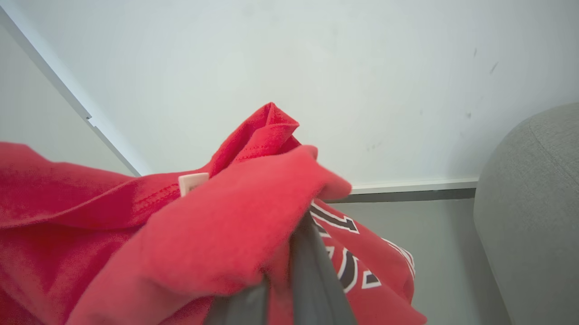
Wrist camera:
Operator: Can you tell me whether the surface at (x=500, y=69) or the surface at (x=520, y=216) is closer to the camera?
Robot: Of the surface at (x=500, y=69) and the surface at (x=520, y=216), the lower depth value goes to the surface at (x=520, y=216).
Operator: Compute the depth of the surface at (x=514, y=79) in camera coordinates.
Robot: The distance from the camera to the surface at (x=514, y=79) is 37.3 centimetres.
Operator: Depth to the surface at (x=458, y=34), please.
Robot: The surface at (x=458, y=34) lies at roughly 35.7 centimetres from the camera.
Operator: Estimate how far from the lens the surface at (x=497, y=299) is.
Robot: The z-distance from the camera to the surface at (x=497, y=299) is 38.8 centimetres.
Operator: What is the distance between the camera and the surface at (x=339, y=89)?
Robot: The surface at (x=339, y=89) has a depth from the camera of 47.6 centimetres.
